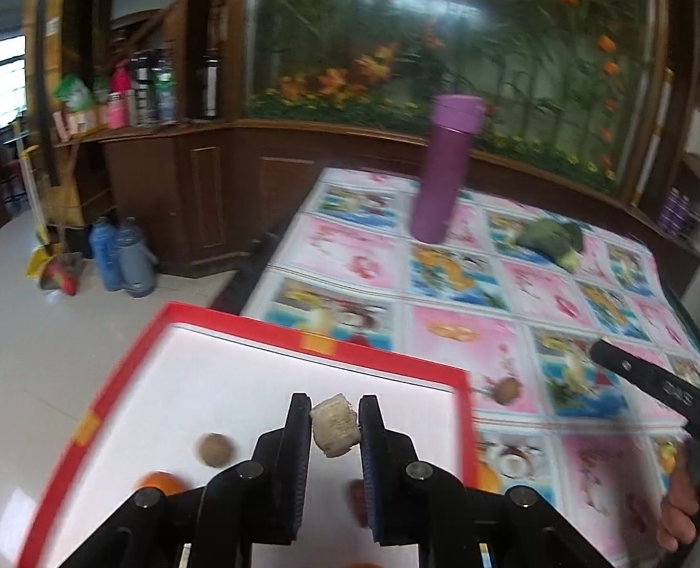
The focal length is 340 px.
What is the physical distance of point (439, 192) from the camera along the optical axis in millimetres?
462

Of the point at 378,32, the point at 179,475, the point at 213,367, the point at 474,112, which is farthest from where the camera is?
the point at 378,32

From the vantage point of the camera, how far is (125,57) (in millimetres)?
1251

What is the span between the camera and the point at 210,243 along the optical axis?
1551 millimetres

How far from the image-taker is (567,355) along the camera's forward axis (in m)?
0.341

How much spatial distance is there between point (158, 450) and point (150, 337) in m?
0.096

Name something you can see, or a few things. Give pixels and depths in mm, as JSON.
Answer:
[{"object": "pale chunk", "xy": [334, 432], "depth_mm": 105}, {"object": "red tray", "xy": [382, 362], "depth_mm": 274}]

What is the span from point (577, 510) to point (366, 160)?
4.316 feet

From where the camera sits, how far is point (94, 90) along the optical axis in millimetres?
1259

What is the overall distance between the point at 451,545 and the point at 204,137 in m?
1.503

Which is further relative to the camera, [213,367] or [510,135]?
[510,135]

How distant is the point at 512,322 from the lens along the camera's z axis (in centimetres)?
37.6

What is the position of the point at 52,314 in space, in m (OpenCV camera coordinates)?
(-1.508, 0.115, 1.255)

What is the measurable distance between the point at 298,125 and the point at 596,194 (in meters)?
1.315

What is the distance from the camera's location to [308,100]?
1.256 meters

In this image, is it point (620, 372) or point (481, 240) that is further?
point (481, 240)

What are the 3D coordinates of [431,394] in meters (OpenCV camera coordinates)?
(0.070, 0.093, 0.276)

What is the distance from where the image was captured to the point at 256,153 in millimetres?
1349
